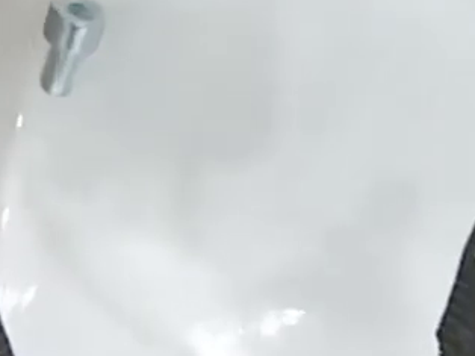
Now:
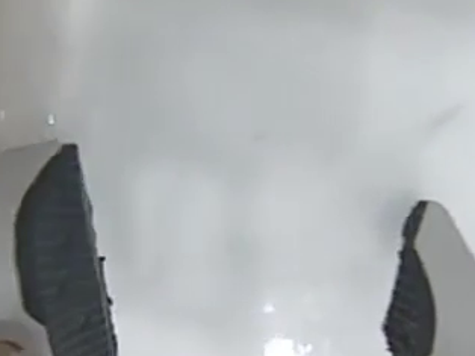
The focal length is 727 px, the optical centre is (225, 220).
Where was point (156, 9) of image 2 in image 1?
out of view
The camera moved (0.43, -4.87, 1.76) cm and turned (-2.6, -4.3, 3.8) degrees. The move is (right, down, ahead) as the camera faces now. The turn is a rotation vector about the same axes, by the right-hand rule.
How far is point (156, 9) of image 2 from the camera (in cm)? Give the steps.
In image 1: out of view, so can't triangulate
Estimated depth ≈ 12.3 cm
